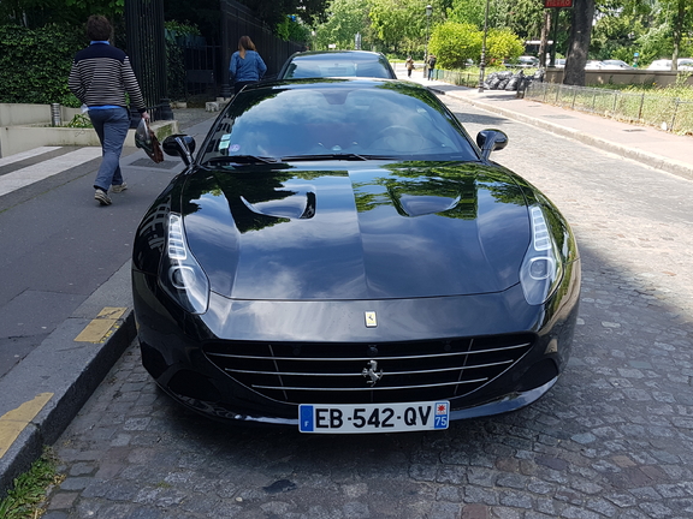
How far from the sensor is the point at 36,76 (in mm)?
15468

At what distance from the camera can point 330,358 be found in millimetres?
2499

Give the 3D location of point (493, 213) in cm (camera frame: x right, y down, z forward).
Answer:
(69, -22, 317)

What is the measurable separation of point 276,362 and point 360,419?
385 millimetres

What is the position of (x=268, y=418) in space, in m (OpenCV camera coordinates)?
(-0.30, 0.62, 2.63)

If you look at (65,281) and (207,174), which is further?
(65,281)

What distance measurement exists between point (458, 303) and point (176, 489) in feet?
4.25

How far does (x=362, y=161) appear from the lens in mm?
3849

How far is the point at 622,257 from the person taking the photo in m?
5.91

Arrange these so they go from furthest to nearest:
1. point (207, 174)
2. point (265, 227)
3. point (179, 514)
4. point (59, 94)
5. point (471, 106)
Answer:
point (471, 106)
point (59, 94)
point (207, 174)
point (265, 227)
point (179, 514)

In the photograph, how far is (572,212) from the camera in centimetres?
758

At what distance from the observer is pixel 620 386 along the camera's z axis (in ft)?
11.5

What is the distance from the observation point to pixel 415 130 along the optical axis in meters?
4.22

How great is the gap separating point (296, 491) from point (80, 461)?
94 centimetres

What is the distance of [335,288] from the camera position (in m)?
2.63

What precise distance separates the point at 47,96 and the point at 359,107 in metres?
13.5

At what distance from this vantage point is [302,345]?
2.49m

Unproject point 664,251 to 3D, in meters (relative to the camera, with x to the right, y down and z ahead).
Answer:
(2.87, -0.07, 6.18)

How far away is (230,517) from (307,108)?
265cm

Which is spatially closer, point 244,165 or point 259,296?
point 259,296

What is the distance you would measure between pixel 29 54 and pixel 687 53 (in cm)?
6637

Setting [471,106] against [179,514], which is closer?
[179,514]

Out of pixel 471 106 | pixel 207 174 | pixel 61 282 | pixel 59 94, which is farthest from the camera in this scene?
pixel 471 106
